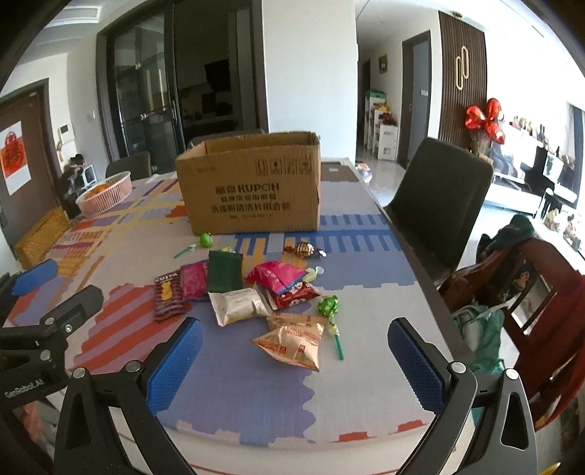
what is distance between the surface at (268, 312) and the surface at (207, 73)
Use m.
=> 4.051
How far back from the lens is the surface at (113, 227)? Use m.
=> 0.464
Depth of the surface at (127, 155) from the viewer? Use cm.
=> 153.1
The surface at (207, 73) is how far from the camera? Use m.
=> 2.606
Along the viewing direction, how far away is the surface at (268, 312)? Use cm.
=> 24.7
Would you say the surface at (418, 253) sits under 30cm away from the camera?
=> no
